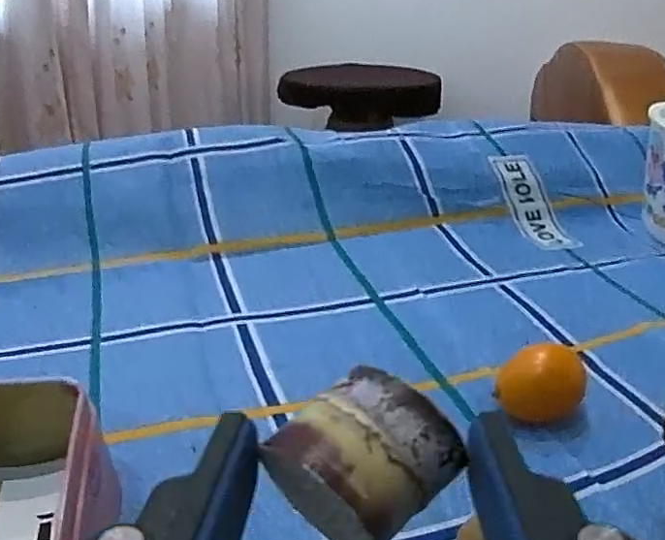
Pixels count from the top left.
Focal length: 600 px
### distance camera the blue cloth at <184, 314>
0.317 m

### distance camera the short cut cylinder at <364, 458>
0.105 m

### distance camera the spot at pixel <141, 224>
0.377 m

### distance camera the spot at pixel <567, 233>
0.419 m

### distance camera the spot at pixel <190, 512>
0.085 m

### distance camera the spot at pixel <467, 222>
0.414 m

